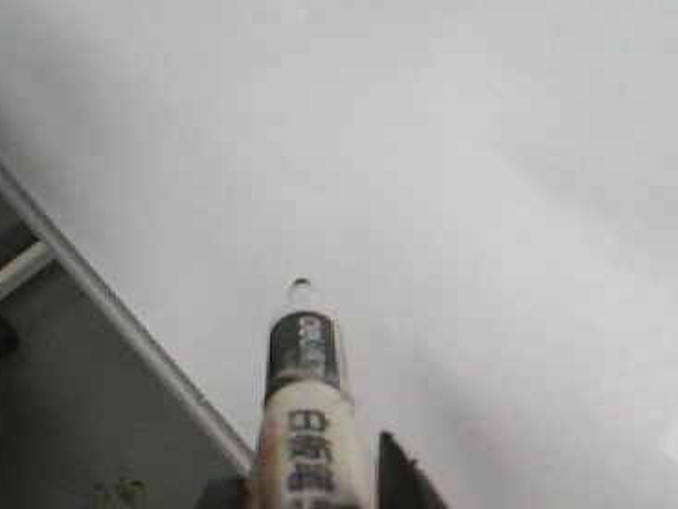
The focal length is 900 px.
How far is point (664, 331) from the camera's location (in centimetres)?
28.3

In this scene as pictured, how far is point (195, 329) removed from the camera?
459 mm

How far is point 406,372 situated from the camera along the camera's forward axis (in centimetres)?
36.5

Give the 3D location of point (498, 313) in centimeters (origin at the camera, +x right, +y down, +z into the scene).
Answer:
(5.7, 2.1, 32.5)

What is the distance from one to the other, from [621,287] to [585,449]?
6.1 centimetres

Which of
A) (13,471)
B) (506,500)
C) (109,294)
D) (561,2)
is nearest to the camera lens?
(561,2)

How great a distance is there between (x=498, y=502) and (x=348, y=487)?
0.26 meters

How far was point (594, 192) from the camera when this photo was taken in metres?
0.29

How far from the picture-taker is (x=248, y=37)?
373 mm

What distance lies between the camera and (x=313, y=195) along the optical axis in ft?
1.23

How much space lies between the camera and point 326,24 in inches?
13.55

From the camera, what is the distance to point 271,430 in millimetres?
128

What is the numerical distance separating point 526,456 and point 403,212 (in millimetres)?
101

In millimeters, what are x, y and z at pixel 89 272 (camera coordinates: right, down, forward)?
(-143, 10, 512)

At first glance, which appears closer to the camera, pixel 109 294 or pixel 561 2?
pixel 561 2

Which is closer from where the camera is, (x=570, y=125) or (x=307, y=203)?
(x=570, y=125)

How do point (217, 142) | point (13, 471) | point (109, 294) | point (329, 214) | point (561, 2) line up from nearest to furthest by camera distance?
point (561, 2) < point (329, 214) < point (217, 142) < point (109, 294) < point (13, 471)

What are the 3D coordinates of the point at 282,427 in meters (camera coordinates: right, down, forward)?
(-0.008, 0.025, 0.127)

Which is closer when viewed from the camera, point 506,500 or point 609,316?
point 609,316

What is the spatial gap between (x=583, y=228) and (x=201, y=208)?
0.645 feet

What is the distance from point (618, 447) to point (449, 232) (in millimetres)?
94

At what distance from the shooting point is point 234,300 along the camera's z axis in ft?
1.41

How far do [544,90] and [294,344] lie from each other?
0.16 metres
